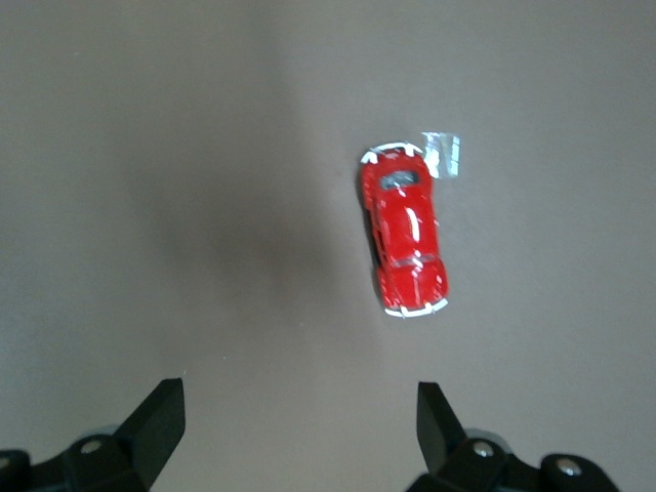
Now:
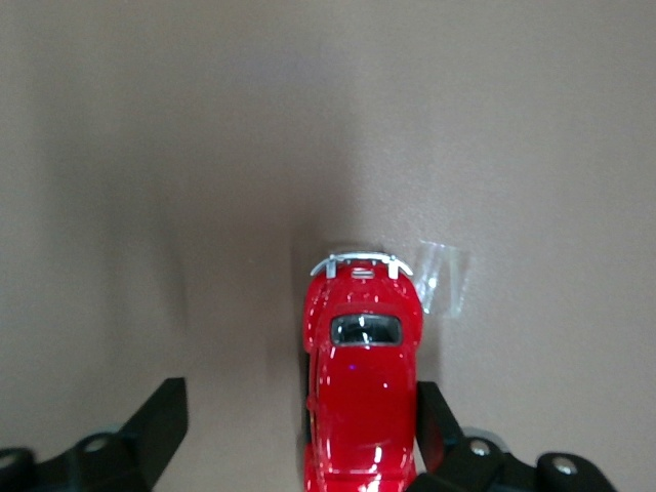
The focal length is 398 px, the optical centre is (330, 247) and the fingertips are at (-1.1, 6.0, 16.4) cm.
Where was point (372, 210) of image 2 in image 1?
[389, 117]
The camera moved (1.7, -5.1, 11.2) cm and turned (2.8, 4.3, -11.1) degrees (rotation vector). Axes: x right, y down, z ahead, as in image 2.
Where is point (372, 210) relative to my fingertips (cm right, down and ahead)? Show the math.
Same point in image 1: (389, 117)
Lens distortion: small
Corrected for the turn = (389, 117) rotated by (-2.8, -4.3, 11.1) degrees = (380, 150)
Shift in y = 150 - 210 = -60 px
Pixels from centre = 150 - 247 = -97 px
Depth = (focal length × move down - pixels from centre × move ahead) / shift = (398 × (-5.1) - (-97) × 11.2) / (-60) = (-2029.8 - (-1086.4)) / (-60) = -943.4 / (-60) = 15.7 cm
Right of the camera = (x - centre x) × depth / focal length = (372 - 330) × 15.7 / 398 = 1.7 cm
Down from the camera = (y - centre y) × depth / focal length = (210 - 247) × 15.7 / 398 = -1.5 cm
Offset = (right, down, depth) - fingertips = (1.7, -1.5, 15.7) - (-1.1, 6.0, 16.4) = (2.8, -7.5, -0.7) cm
Would the fingertips close on that exact spot? no
